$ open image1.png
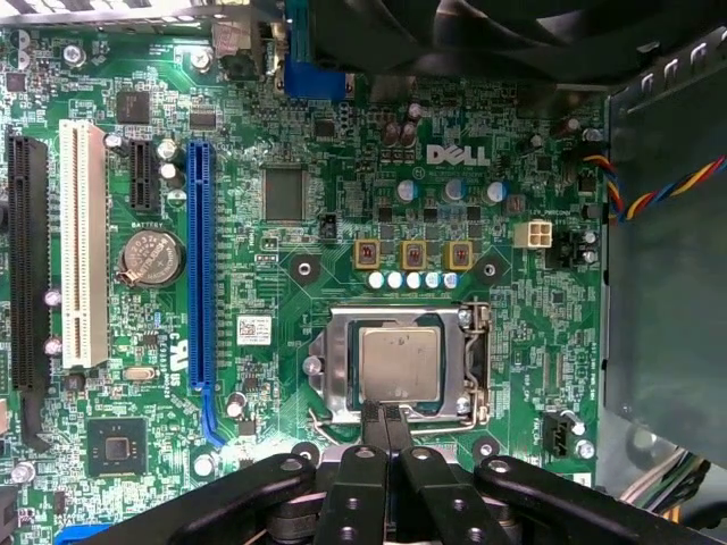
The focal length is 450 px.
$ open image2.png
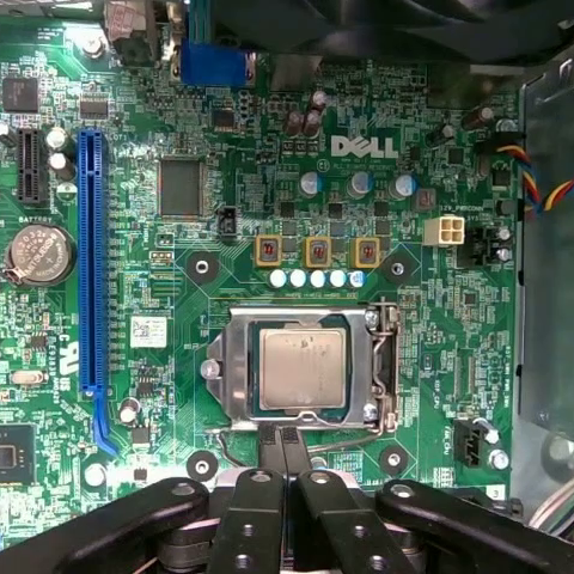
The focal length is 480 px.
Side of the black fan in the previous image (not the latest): right.
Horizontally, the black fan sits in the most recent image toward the right.
